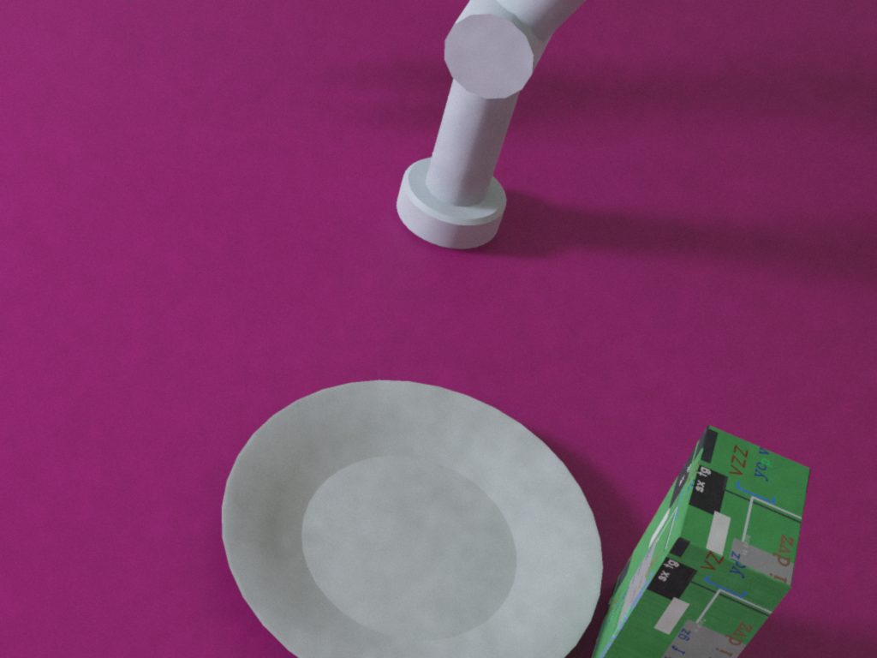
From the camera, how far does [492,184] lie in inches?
42.12

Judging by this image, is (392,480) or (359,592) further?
(392,480)

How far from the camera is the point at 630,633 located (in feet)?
2.322

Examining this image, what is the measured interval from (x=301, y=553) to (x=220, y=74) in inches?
21.78

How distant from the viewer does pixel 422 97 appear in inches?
47.50

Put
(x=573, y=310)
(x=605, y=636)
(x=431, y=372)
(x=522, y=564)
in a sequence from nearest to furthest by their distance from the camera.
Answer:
(x=605, y=636), (x=522, y=564), (x=431, y=372), (x=573, y=310)

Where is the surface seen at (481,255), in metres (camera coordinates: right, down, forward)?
(0.038, -0.064, 1.052)

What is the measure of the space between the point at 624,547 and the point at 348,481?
0.204 m

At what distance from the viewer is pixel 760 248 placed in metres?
1.154

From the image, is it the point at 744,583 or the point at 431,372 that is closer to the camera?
the point at 744,583

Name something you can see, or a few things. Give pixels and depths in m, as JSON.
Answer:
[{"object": "plate", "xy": [409, 529], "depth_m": 0.821}]

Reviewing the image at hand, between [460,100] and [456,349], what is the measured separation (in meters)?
0.202

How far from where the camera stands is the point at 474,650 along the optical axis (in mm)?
760

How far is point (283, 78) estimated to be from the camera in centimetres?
117.5

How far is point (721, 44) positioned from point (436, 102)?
16.72 inches

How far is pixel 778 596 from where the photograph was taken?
2.116 ft

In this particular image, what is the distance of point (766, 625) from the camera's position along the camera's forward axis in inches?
32.94

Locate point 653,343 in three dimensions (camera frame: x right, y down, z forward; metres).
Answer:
(0.184, 0.012, 1.021)
